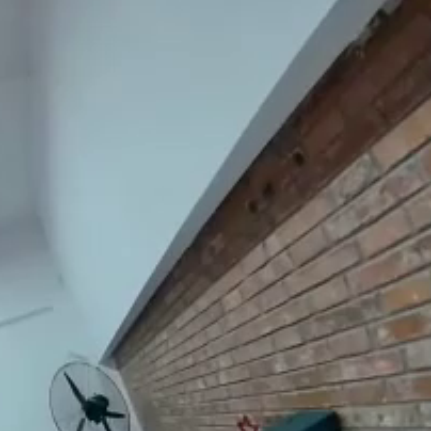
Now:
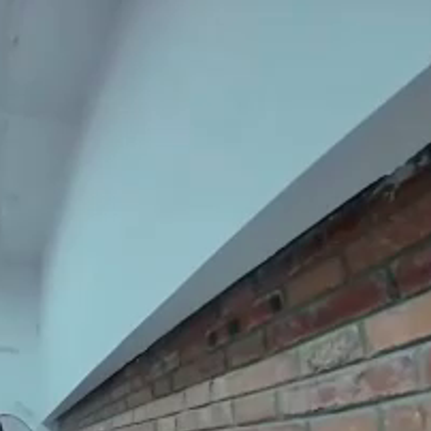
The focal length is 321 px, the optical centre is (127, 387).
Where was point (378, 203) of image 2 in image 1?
[354, 60]
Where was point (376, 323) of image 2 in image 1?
[381, 147]
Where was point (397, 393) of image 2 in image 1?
[412, 192]
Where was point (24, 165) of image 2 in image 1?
out of view
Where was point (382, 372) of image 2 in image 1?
[396, 181]
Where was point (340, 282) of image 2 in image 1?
[343, 127]
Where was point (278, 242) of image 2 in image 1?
[287, 110]
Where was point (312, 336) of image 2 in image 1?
[336, 173]
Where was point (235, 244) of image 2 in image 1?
[257, 120]
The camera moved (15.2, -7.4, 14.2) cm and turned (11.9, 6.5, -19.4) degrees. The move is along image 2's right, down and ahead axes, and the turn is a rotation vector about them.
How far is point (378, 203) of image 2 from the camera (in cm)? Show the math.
Match in image 1: (354, 60)
Lens distortion: too large to triangulate
Depth by eye ≈ 33.0 cm
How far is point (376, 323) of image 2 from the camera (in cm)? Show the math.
Match in image 1: (381, 147)
Lens distortion: too large to triangulate
Depth by eye ≈ 35.2 cm
